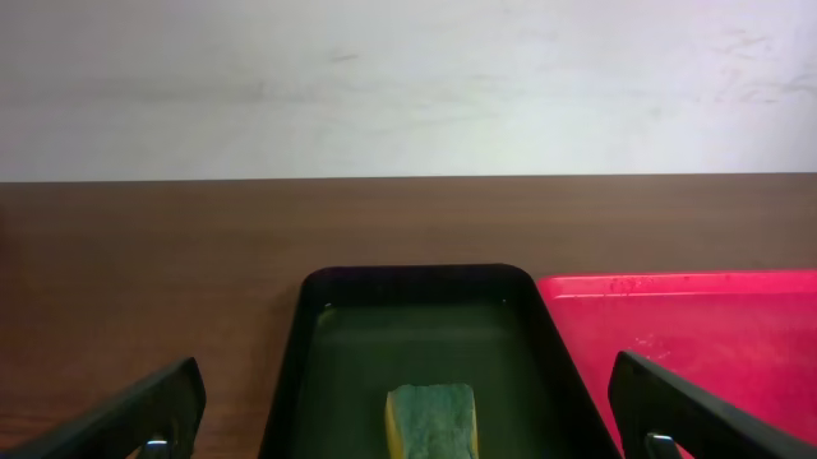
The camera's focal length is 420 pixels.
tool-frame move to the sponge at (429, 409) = Right by 1.2 cm, then down by 13.4 cm, then forward by 10.5 cm
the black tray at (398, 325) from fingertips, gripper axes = Left by 1.0 cm, then down by 15.1 cm, then forward by 20.4 cm
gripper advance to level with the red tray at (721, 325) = 21.1 cm
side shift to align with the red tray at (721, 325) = Right by 26.8 cm
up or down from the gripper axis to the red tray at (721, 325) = Down
